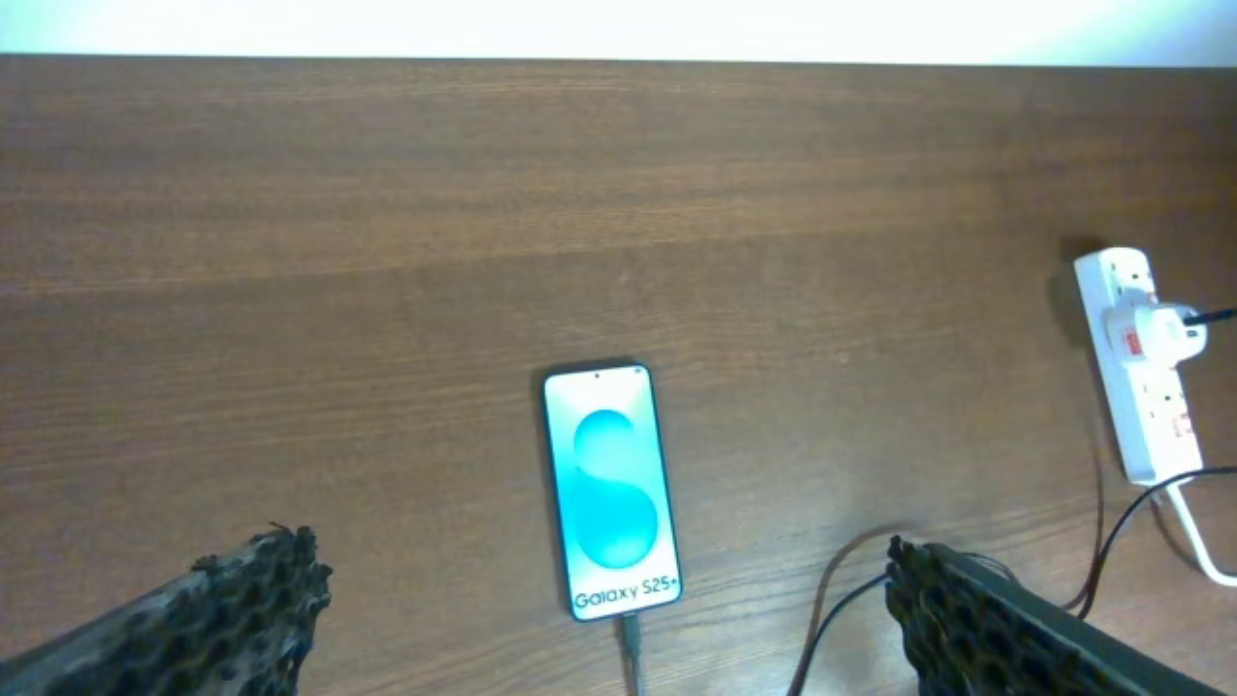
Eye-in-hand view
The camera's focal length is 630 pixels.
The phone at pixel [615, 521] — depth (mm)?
About 407 mm.

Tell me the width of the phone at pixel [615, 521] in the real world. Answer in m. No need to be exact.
0.07 m, roughly.

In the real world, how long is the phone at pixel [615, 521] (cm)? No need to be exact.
16 cm, roughly.

